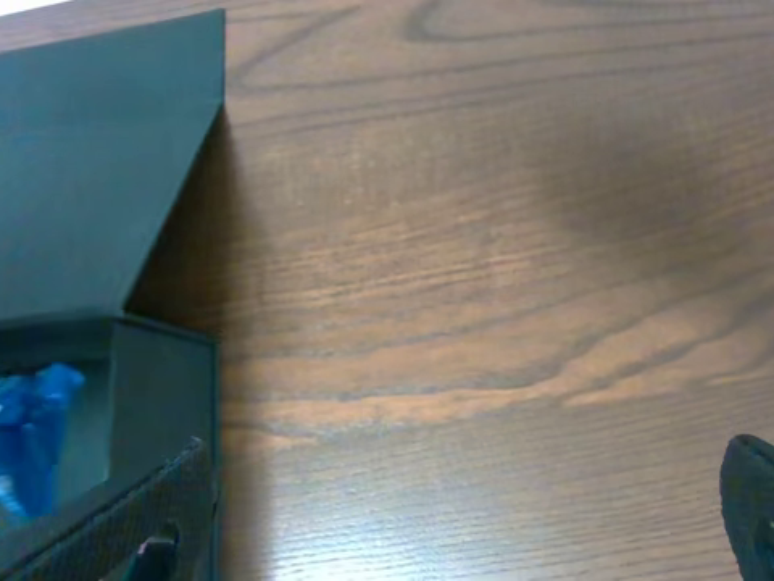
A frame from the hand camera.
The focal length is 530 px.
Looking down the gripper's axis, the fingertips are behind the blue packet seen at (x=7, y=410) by 167mm.
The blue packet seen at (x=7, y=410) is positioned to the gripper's left.
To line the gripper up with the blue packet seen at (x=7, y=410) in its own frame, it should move 261mm to the left and 116mm down.
